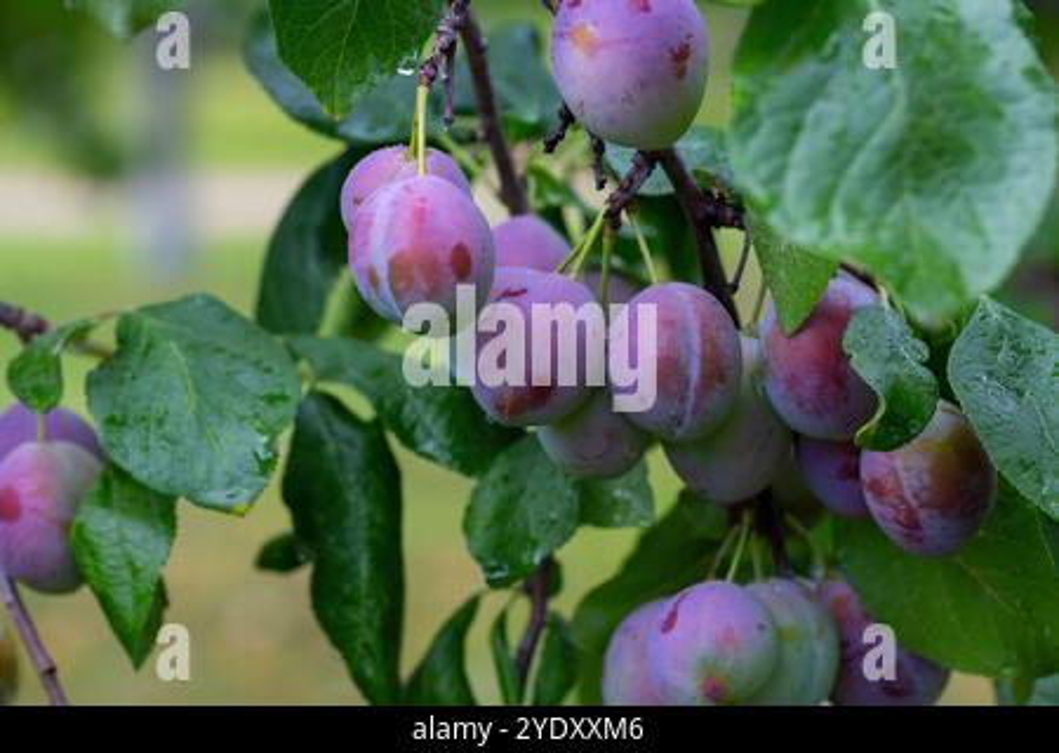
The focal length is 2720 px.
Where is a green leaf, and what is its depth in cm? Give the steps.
Position in the image: (351, 537)
Edge pixels: (325, 396), (380, 702)
Apparent span = sqrt((380 - 325)^2 + (702 - 396)^2) = 311 px
Physical span: about 9.4 cm
Distance from the camera = focal length * physical span / apparent span = 2720 * 9.4 / 311 = 82.2 cm
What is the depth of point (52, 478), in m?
0.80
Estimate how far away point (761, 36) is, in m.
0.58
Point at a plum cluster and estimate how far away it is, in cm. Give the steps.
Position in the image: (756, 650)
Edge pixels: (608, 645), (947, 674)
Apparent span = sqrt((947 - 608)^2 + (674 - 645)^2) = 340 px
Physical span: about 9.2 cm
Distance from the camera = focal length * physical span / apparent span = 2720 * 9.2 / 340 = 73.6 cm
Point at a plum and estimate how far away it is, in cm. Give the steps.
Position in the image: (737, 445)
Edge pixels: (711, 500), (756, 342)
Apparent span = sqrt((756 - 711)^2 + (500 - 342)^2) = 164 px
Physical span: about 4.3 cm
Distance from the camera = focal length * physical span / apparent span = 2720 * 4.3 / 164 = 71.3 cm
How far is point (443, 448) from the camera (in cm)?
80.1
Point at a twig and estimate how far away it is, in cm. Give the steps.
Position in the image: (493, 118)
Edge pixels: (467, 12), (518, 212)
Apparent span = sqrt((518 - 467)^2 + (212 - 12)^2) = 206 px
Physical span: about 6.4 cm
Distance from the camera = focal length * physical span / apparent span = 2720 * 6.4 / 206 = 84.5 cm
